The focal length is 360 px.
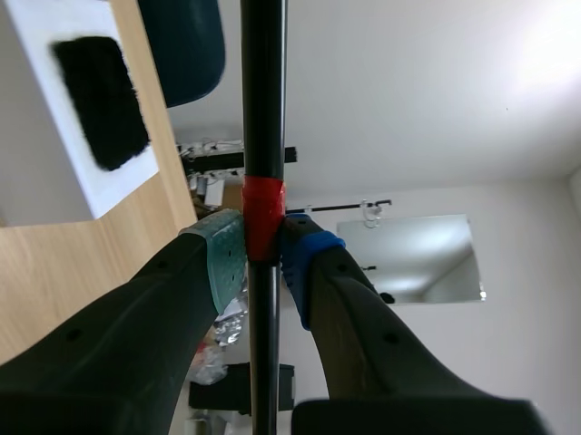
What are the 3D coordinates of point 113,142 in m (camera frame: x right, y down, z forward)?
(-0.144, -0.057, 0.277)

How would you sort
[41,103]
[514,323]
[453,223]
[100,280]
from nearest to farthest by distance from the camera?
1. [41,103]
2. [100,280]
3. [514,323]
4. [453,223]

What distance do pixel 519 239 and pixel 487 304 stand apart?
1.755ft

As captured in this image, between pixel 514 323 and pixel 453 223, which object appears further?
pixel 453 223

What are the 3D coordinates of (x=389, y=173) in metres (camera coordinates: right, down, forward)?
(0.658, -0.296, 2.499)

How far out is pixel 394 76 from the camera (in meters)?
1.633

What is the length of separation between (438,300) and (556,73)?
5.064 ft

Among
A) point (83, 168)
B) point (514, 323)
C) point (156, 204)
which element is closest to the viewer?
point (83, 168)

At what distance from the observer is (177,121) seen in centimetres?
199.3

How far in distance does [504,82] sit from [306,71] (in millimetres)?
937

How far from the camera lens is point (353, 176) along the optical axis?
254.0cm

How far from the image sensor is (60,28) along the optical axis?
24.3 cm

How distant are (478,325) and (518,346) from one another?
0.874 feet

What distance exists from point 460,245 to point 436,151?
2.542 ft

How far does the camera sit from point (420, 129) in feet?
6.584

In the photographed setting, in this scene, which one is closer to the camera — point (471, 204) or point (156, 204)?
point (156, 204)

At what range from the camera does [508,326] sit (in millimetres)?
2358

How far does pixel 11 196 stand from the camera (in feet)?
0.874

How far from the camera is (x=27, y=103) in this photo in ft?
0.764

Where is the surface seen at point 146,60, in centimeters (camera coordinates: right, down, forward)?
(-21.4, -22.2, 50.2)

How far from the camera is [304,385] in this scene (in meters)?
2.411

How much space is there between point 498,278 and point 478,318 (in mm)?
318
